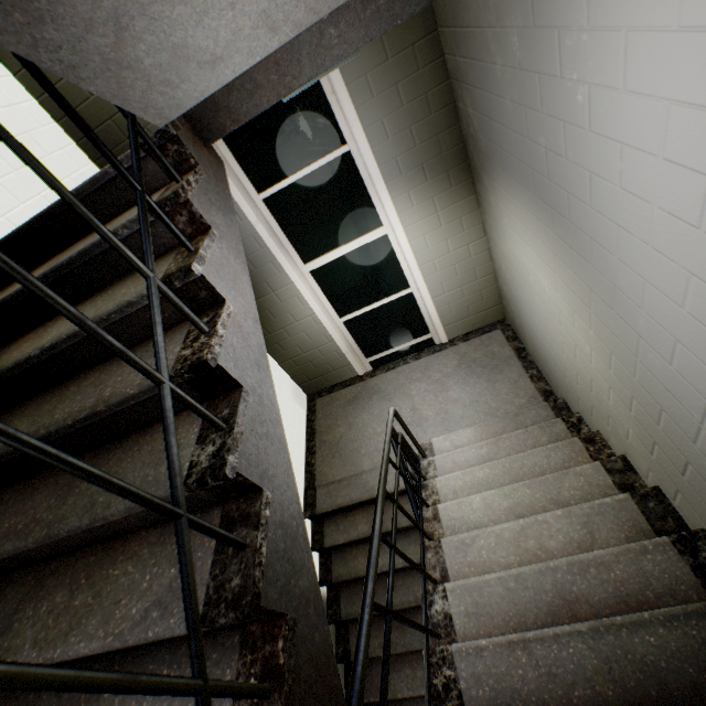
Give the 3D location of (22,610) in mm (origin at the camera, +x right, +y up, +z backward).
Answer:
(-1164, -907, -1243)

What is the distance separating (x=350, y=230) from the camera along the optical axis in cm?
386

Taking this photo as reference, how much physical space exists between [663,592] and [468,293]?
3227 millimetres

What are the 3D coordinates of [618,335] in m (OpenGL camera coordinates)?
(1.38, 0.09, -1.83)

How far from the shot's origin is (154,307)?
1037 millimetres

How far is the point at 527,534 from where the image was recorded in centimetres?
222

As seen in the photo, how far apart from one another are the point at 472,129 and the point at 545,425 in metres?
2.56

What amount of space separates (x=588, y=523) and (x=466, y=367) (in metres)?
2.39

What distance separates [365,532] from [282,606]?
3029 millimetres

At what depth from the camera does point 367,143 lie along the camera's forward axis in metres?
3.12

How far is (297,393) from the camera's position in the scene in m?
5.08

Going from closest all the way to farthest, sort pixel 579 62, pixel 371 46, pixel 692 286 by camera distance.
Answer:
1. pixel 692 286
2. pixel 579 62
3. pixel 371 46

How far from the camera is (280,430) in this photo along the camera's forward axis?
1.34 meters

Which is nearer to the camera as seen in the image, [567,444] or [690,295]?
[690,295]

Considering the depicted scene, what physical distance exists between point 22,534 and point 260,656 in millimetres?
964

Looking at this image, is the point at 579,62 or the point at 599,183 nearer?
the point at 579,62

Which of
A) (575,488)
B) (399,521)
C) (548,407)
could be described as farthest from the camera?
(399,521)

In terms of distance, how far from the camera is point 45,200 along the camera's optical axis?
2.52 meters

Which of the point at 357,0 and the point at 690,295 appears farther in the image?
the point at 357,0

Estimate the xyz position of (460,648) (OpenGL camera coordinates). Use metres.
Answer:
(0.53, -1.45, -1.74)

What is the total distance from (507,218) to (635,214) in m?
1.64

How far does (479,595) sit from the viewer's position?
1.98 m

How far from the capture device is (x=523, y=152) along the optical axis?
2064 mm
